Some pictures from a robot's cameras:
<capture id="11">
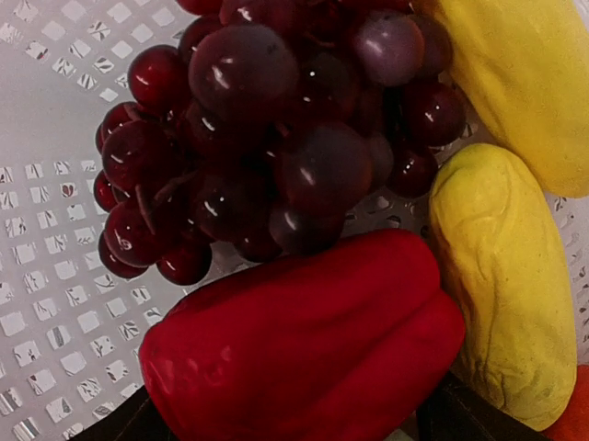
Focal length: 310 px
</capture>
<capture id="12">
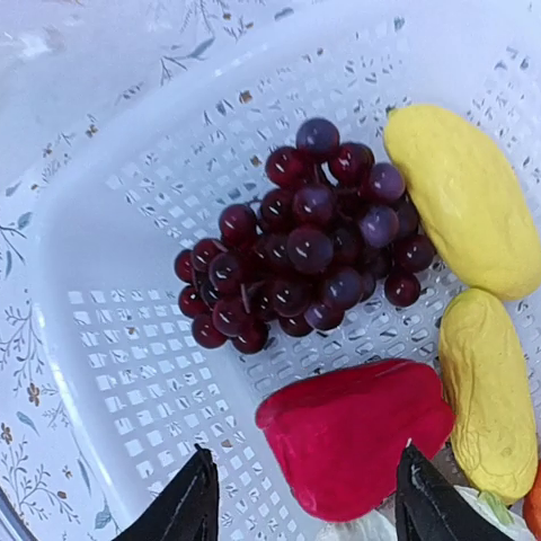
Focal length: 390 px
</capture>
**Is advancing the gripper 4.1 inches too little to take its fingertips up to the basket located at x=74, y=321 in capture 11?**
no

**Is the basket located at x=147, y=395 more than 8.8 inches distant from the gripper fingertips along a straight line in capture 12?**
no

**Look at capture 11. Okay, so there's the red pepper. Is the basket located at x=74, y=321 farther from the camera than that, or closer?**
farther

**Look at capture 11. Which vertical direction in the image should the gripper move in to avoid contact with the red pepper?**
down

